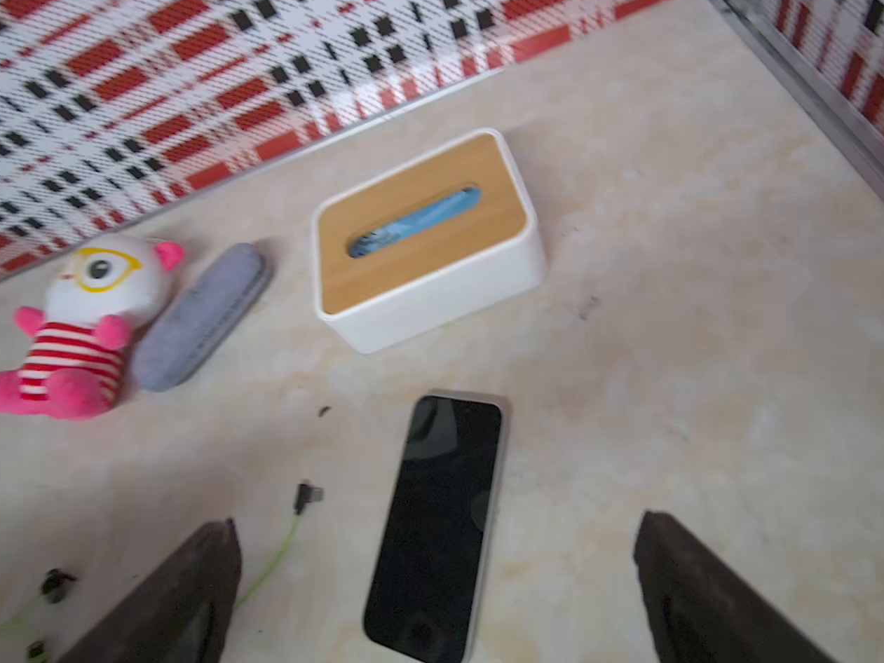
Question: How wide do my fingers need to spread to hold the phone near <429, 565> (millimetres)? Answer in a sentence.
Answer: The phone near <429, 565> measures 69 millimetres across.

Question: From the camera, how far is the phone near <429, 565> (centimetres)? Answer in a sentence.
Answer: From where the picture was taken, the phone near <429, 565> is about 29.8 centimetres away.

